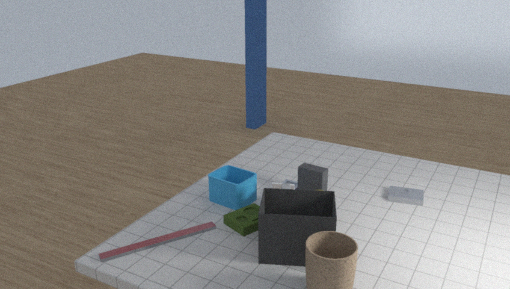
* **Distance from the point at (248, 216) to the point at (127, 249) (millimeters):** 291
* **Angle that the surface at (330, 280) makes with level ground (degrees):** 88
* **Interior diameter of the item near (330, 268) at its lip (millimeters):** 91
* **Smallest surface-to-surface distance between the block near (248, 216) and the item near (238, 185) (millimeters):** 25
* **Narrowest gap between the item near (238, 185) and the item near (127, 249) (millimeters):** 88
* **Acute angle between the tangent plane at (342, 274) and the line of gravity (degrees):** 1
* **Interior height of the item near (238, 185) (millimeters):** 69
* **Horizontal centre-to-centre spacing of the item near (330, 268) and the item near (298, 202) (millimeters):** 156
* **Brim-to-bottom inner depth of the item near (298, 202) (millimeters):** 119
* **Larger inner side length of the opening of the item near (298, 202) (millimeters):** 155
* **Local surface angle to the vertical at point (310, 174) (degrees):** 0
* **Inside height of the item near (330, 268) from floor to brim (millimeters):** 104
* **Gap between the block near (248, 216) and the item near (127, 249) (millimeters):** 26
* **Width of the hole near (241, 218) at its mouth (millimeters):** 29
